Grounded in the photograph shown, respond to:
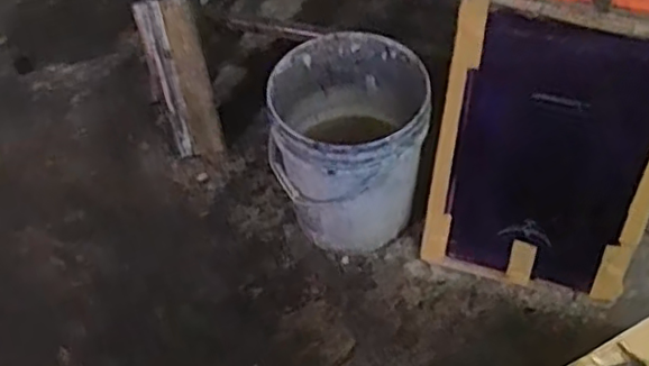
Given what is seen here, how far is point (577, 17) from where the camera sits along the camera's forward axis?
1.144 m

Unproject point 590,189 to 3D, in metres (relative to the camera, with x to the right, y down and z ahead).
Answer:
(0.487, 0.011, 1.311)

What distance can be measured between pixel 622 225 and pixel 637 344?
0.778 metres

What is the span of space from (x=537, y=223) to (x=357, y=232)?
361 millimetres

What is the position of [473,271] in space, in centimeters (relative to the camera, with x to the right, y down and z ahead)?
(30.7, 18.2, 147.2)

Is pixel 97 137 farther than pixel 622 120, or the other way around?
pixel 97 137

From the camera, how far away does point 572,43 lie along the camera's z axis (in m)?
1.179

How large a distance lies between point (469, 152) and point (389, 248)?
306 mm

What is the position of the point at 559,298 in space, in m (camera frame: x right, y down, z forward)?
(0.470, 0.230, 1.420)

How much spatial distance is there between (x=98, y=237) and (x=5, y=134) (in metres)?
0.508

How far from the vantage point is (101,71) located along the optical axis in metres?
2.060

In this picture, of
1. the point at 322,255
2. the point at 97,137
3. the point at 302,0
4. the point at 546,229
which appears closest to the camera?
the point at 546,229

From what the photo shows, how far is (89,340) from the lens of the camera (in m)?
1.517

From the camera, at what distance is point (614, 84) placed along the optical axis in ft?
3.930

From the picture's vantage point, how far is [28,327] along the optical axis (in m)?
1.542

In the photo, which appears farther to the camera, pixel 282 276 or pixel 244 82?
pixel 244 82

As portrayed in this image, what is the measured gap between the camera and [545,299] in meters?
1.429

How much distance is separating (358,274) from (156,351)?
0.451 metres

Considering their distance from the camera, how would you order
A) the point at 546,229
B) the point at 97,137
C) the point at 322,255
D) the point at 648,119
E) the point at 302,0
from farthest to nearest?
the point at 302,0 → the point at 97,137 → the point at 322,255 → the point at 546,229 → the point at 648,119

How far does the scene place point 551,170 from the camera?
1.324 metres

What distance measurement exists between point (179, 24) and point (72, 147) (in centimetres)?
54.8

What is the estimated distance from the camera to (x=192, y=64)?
1.702 metres

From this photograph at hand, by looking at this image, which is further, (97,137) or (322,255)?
(97,137)
